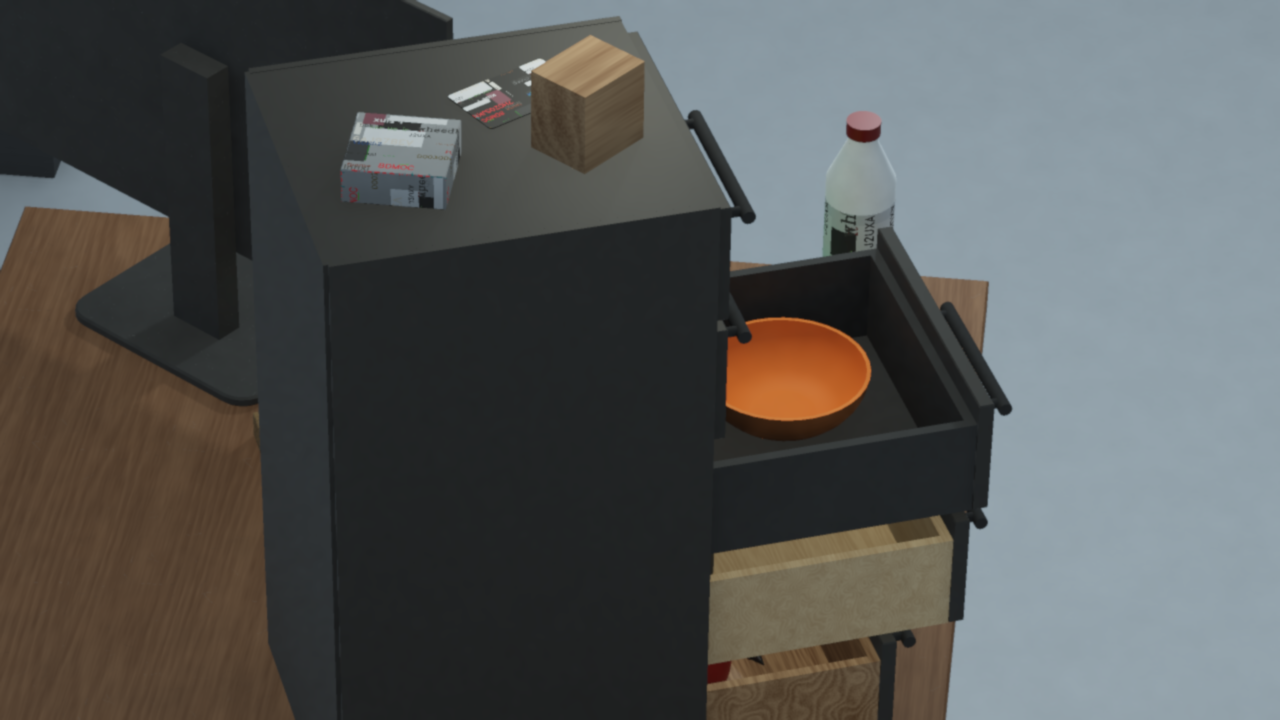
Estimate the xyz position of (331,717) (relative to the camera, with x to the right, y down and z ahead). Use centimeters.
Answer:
(-23.1, 26.8, 363.3)

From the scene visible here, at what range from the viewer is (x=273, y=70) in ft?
11.70

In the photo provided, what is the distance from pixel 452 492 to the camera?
3.51 metres

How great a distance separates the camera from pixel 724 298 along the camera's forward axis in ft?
11.45

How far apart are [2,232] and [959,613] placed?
2395mm

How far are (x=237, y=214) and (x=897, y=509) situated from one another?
2.510ft

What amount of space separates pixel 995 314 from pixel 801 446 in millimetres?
2054

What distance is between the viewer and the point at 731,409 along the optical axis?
369.8cm

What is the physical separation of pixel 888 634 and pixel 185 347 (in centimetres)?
77.2

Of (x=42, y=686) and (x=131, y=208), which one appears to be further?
(x=131, y=208)

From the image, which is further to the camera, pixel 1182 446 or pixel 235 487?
pixel 1182 446

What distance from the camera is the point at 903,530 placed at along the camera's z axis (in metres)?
3.79

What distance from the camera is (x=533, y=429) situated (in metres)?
3.50

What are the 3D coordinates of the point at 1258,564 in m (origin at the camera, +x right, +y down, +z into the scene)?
(0.688, 0.227, 5.385)

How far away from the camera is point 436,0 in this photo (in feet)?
20.71

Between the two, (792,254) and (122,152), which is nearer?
(122,152)

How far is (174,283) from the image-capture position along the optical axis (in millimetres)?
4206
